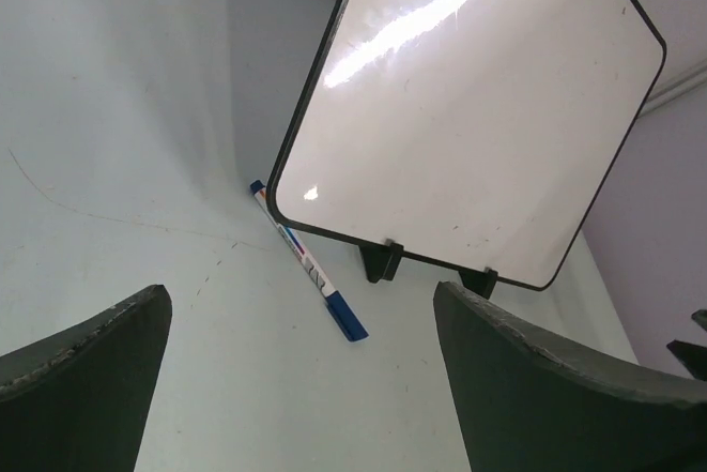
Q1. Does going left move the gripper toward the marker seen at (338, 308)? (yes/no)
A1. no

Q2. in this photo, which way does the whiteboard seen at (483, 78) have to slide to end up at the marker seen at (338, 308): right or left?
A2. left

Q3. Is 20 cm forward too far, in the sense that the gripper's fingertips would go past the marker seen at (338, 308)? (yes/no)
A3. yes

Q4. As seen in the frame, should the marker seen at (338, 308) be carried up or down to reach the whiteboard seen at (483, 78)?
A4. up

